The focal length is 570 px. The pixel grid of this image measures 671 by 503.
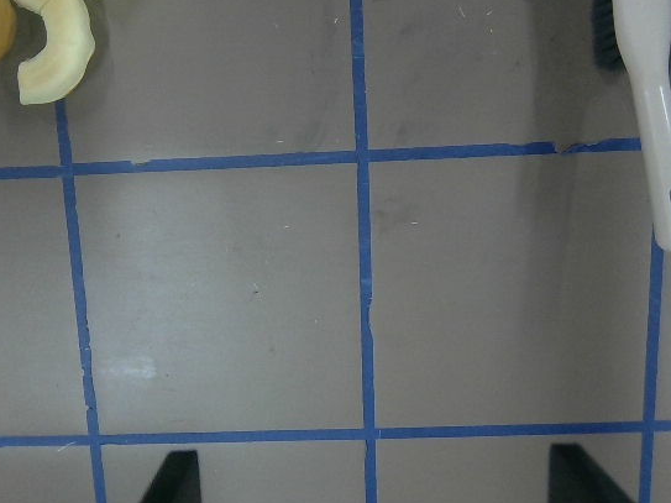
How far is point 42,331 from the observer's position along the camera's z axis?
1.622 ft

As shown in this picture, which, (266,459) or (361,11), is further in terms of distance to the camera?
(266,459)

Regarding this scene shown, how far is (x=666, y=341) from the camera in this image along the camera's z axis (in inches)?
19.06

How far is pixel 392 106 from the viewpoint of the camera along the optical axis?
0.46m

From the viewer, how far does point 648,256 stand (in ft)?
1.55

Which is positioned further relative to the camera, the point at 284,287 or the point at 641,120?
the point at 284,287

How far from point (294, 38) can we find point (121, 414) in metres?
0.35

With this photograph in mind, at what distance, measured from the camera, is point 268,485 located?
0.51m

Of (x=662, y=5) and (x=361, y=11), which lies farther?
(x=361, y=11)

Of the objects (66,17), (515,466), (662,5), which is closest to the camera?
(662,5)

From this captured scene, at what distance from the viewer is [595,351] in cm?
48.7

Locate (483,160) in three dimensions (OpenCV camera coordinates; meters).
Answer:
(0.119, -0.074, 0.464)

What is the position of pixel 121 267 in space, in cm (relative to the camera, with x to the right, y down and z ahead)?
(-18.1, 1.4, 48.4)

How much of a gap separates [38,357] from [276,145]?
0.28 meters

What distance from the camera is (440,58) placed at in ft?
1.49

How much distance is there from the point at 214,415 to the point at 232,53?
1.007 feet

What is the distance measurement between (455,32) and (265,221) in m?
0.21

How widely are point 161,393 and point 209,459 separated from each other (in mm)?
73

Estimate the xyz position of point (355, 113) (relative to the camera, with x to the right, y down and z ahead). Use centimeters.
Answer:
(1.6, -11.1, 46.0)

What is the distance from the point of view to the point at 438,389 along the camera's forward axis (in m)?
0.49

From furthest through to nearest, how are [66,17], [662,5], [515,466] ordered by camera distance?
[515,466] → [66,17] → [662,5]

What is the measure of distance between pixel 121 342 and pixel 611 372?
420 millimetres

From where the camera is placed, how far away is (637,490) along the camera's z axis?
0.51 m
